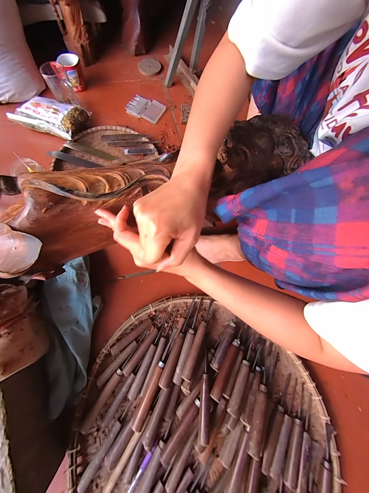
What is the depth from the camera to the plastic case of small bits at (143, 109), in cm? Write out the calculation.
Opposite edges: (128, 102), (162, 115)
Actual span across the view ≈ 14.3 cm
Apparent span = √((162 - 128)² + (115 - 102)²) = 36 px
Focal length ≈ 170 px
Depth = focal length × actual span / apparent span = 170 × 14.3 / 36 = 67.5 cm
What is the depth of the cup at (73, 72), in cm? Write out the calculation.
Opposite edges: (62, 53), (85, 90)
Actual span across the view ≈ 16.8 cm
Apparent span = √((85 - 62)² + (90 - 53)²) = 44 px
Depth = focal length × actual span / apparent span = 170 × 16.8 / 44 = 64.9 cm
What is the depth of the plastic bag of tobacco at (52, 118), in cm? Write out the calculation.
Opposite edges: (6, 112), (77, 132)
Actual span across the view ≈ 25.9 cm
Apparent span = √((77 - 6)² + (132 - 112)²) = 74 px
Depth = focal length × actual span / apparent span = 170 × 25.9 / 74 = 59.5 cm
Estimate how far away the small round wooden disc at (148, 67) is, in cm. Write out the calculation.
Opposite edges: (138, 67), (162, 67)
Actual span across the view ≈ 10.6 cm
Apparent span = 162 - 138 = 24 px
Depth = focal length × actual span / apparent span = 170 × 10.6 / 24 = 75.1 cm
